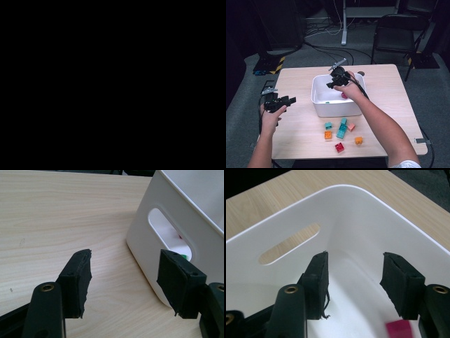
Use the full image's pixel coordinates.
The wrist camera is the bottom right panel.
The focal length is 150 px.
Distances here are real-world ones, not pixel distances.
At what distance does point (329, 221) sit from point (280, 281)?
0.113 metres

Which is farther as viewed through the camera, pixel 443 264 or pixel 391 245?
pixel 391 245

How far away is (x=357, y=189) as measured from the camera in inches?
6.25

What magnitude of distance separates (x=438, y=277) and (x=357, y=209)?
0.112m

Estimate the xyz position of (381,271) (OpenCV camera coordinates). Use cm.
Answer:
(6.5, 2.6, 22.9)

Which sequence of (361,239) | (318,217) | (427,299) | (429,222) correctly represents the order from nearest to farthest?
(427,299)
(318,217)
(361,239)
(429,222)

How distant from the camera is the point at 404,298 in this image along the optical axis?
73 millimetres

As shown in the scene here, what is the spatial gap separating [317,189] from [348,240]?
20.7 centimetres

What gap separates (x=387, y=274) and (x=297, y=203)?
0.110 m

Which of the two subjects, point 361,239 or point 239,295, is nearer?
point 239,295

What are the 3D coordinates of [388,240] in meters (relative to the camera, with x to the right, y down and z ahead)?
(0.058, -0.016, 0.172)

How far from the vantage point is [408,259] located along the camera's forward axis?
0.164 m

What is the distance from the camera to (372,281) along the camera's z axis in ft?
0.831

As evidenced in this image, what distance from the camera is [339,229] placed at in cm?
21.5

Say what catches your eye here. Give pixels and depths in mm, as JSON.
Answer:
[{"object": "pink block", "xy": [398, 330], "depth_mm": 219}]

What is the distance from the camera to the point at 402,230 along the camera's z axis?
0.484 ft

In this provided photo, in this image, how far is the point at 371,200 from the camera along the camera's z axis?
6.16 inches

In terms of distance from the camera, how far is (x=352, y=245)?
0.234 metres
